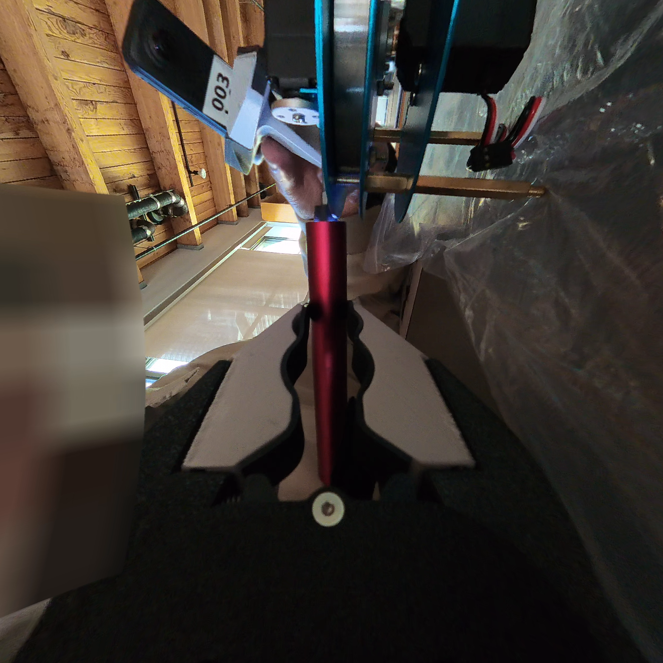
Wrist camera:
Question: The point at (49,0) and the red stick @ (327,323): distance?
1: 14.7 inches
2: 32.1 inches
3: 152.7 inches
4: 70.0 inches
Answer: 3

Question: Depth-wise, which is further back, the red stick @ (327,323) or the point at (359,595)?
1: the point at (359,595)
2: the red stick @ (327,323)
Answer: 2

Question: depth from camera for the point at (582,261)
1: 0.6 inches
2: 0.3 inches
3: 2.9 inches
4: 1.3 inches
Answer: 3

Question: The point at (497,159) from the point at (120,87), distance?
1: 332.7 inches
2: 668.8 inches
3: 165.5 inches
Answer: 3

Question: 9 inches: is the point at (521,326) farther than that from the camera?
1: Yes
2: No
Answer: 2

